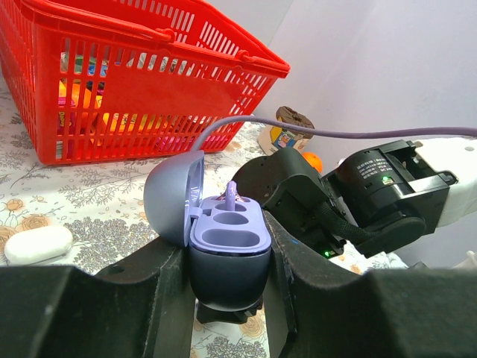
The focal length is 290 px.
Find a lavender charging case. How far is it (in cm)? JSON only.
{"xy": [227, 242], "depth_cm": 10.1}
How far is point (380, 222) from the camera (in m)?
0.228
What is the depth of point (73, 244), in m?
0.369
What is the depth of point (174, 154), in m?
0.586
